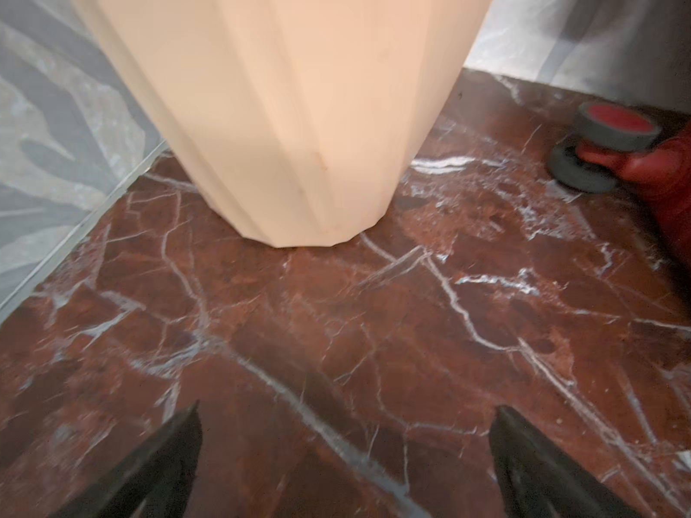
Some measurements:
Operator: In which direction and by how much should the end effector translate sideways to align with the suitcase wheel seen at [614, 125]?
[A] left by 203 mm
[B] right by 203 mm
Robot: B
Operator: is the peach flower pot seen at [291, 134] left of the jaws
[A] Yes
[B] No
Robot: A
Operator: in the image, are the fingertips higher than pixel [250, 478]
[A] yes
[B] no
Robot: A
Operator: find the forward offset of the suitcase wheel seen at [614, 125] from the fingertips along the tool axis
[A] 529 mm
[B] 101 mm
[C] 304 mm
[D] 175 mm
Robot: D
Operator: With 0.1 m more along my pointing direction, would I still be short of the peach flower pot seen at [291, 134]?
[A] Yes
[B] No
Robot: B
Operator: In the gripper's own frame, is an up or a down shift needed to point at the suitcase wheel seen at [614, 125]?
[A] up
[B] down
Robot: A
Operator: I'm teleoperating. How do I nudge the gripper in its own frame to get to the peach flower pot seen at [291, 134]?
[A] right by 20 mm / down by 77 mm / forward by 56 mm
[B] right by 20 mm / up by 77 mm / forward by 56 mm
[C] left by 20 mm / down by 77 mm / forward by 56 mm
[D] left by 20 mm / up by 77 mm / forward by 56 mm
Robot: D
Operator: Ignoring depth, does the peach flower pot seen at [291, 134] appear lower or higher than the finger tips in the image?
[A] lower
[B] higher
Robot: B
